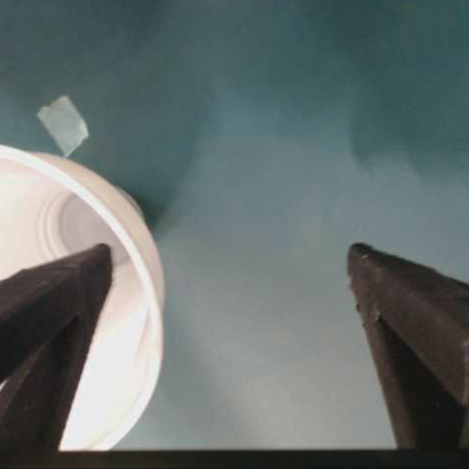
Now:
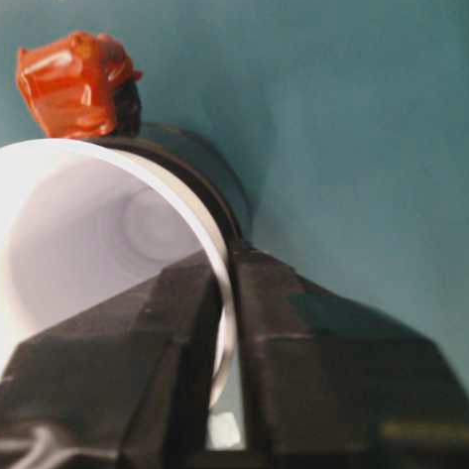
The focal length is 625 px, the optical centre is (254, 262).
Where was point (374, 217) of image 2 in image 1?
out of view
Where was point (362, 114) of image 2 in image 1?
out of view
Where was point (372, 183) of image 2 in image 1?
out of view
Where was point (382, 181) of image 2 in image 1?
out of view
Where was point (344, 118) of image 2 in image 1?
out of view
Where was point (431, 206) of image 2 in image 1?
out of view
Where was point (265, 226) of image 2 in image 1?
out of view
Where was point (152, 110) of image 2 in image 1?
out of view
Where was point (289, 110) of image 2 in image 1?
out of view
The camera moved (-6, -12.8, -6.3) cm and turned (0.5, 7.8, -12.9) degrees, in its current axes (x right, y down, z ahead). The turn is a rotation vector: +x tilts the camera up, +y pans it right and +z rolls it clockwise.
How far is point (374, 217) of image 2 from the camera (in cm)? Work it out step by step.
In image 1: out of view, so can't triangulate
Estimated depth: about 22.5 cm
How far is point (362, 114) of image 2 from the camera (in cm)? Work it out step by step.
In image 1: out of view, so can't triangulate
Estimated depth: about 21.5 cm
